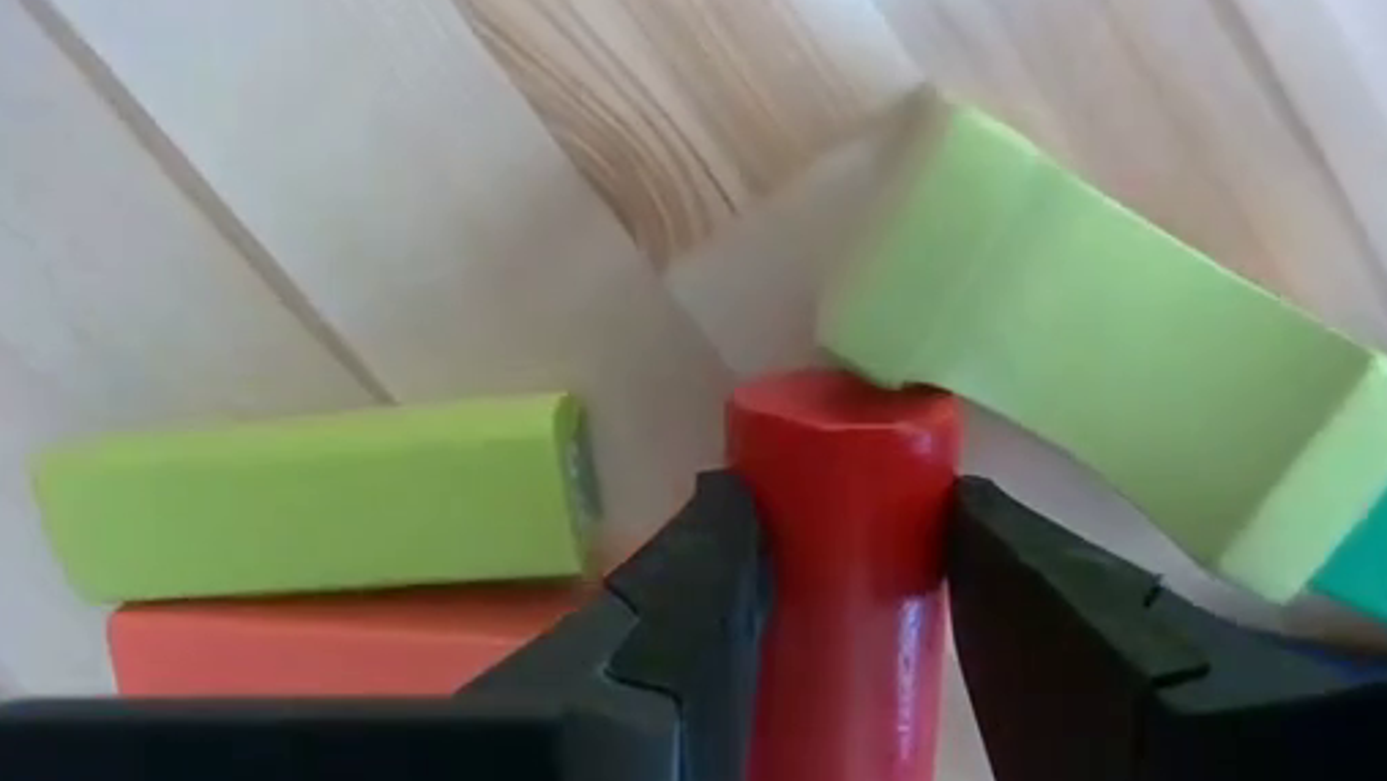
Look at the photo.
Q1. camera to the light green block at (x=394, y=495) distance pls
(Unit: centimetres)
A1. Approximately 11.0 cm.

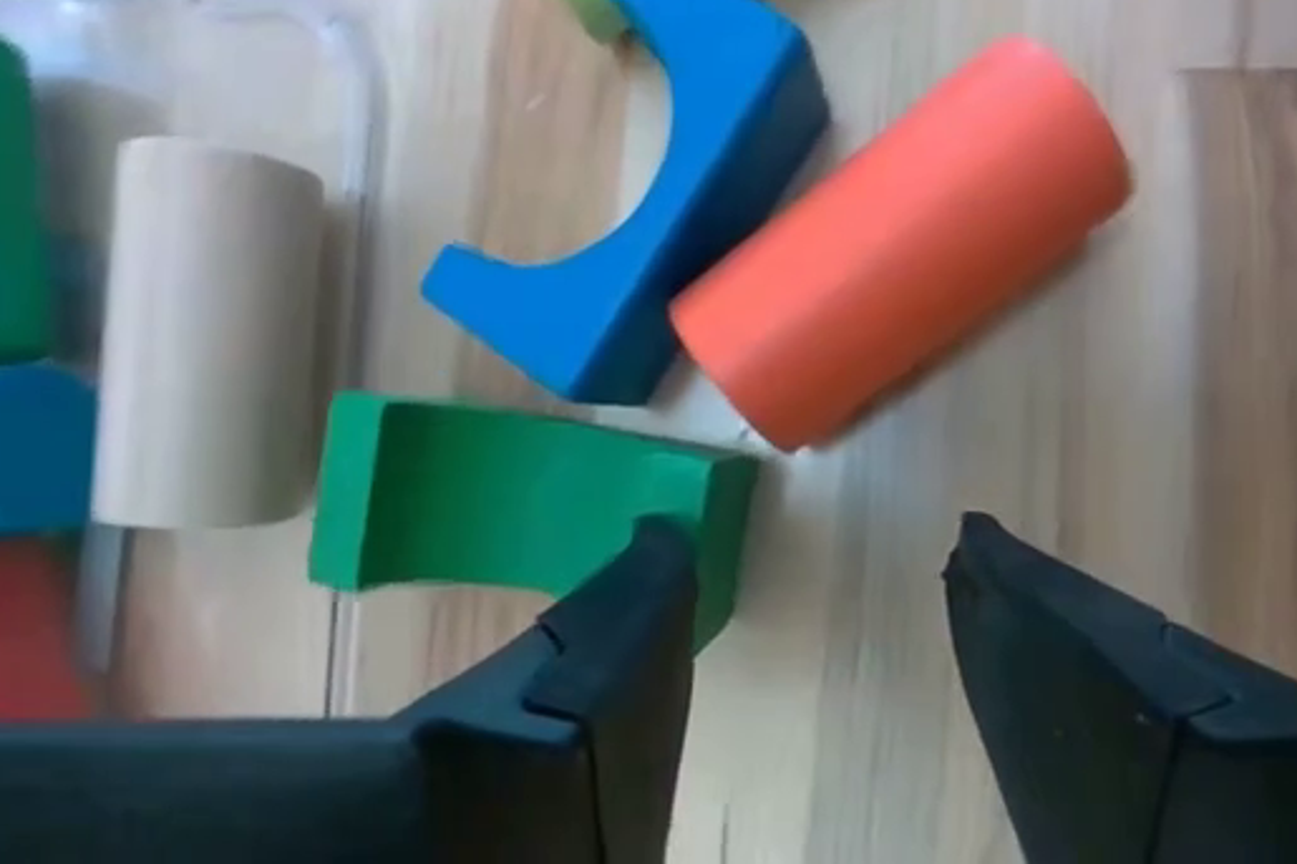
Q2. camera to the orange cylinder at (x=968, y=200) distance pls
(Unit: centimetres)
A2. Approximately 10.3 cm.

